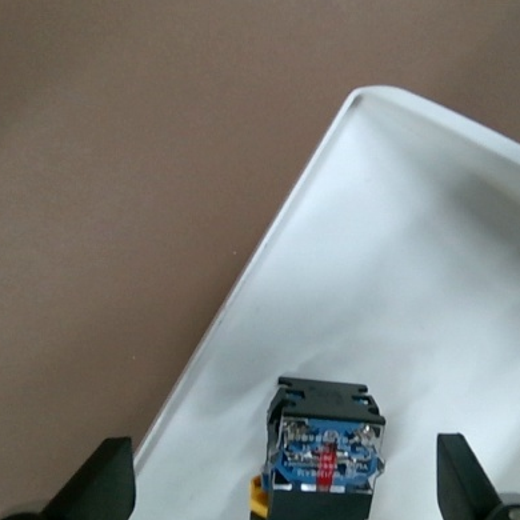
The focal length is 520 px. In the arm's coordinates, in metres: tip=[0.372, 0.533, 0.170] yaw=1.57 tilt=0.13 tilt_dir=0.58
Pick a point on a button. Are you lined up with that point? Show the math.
Button: pixel (324, 456)
Going straight down, the gripper lands at: (285, 444)
Offset right in the image: about 0.012 m
Offset up in the image: about 0.000 m
Image right, in the arm's axes = (cos(yaw), sin(yaw)) = (cos(1.57), sin(1.57)) = (0.001, 1.000)
Image up, in the arm's axes = (-sin(yaw), cos(yaw)) = (-1.000, 0.001)
Move = offset right * image right + offset up * image up = 0.012 * (0.001, 1.000) + 0.000 * (-1.000, 0.001) = (0.000, 0.012) m
New position = tip + move = (0.372, 0.533) + (0.000, 0.012) = (0.372, 0.545) m
Length of the move = sqrt(0.000^2 + 0.012^2) = 0.012 m
Lined up (within 0.02 m)? 0.012 < 0.02, so yes
